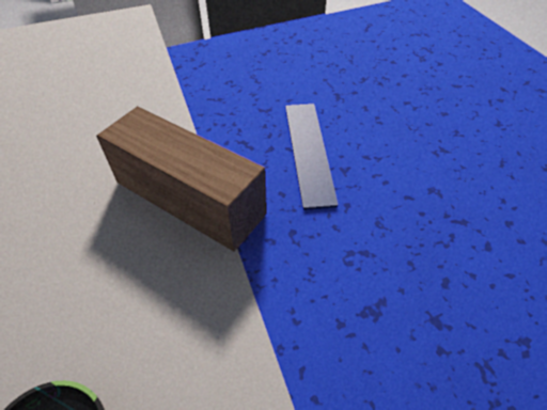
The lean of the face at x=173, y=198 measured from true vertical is 0 deg.
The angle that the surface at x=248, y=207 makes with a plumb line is 0 deg.
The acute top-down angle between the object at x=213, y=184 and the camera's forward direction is 55 deg.
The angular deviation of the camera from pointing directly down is 39 deg.
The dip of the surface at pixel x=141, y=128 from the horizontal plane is 0 deg.
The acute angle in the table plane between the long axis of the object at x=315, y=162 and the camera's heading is 4 deg.
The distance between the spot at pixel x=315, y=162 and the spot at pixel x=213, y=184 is 4.8 in.
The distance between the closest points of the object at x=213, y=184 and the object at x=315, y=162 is 1.2 in.
